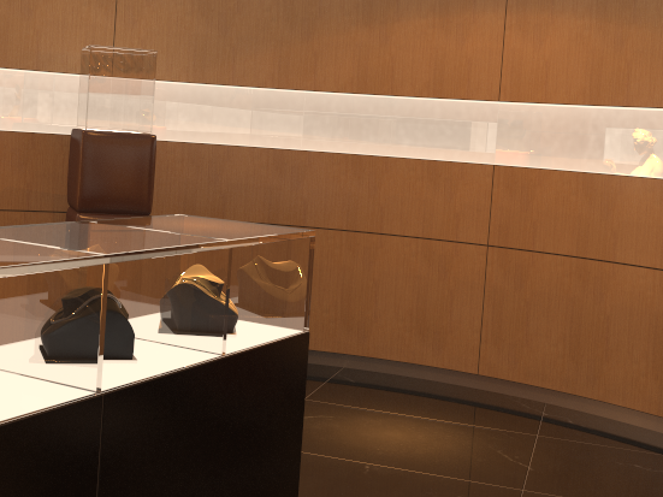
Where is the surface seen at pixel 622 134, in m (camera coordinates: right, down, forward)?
(1.71, -0.68, 6.41)

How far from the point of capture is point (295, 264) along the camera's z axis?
382 cm

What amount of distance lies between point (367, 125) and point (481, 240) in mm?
1058

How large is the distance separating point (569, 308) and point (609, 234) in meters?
0.52

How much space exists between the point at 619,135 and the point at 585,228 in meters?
0.59

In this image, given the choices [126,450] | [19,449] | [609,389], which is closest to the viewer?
[19,449]

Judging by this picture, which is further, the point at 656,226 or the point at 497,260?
the point at 497,260

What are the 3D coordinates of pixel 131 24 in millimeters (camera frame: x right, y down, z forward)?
(-1329, -1491, 6953)

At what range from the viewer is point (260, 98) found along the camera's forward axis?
716 centimetres

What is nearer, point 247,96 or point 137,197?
point 137,197

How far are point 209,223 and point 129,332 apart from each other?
1.03 meters

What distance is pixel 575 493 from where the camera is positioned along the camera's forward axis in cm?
514

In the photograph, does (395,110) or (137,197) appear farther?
(395,110)

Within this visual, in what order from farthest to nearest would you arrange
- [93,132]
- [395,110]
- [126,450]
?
[395,110] → [93,132] → [126,450]

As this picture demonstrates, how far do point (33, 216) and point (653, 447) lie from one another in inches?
157

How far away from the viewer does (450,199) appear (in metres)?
7.00

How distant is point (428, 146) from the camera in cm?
702

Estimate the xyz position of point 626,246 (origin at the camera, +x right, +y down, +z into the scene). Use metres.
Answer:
(1.71, -0.02, 6.43)

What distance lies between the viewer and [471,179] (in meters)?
6.94

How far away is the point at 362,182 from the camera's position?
7.15 meters

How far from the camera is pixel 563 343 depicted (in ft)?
22.0

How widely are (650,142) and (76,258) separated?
4.43 m

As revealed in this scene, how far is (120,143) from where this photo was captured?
20.3 feet
